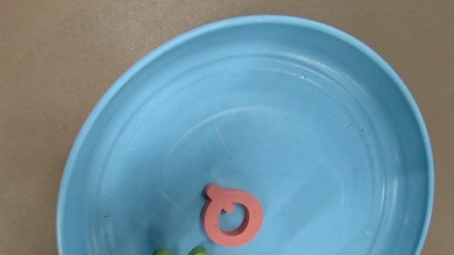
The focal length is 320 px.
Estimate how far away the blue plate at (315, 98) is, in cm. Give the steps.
Actual size ~ 19.0 cm
Edge pixels: (59, 254), (426, 127)
Size in pixels = sqrt((426 - 59)**2 + (254 - 127)**2) = 388 px
Depth = focal length * actual size / size in pixels = 320 * 19.0 / 388 = 15.7 cm
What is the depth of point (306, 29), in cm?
14.2
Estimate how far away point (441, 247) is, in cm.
22.3
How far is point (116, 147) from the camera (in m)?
0.15
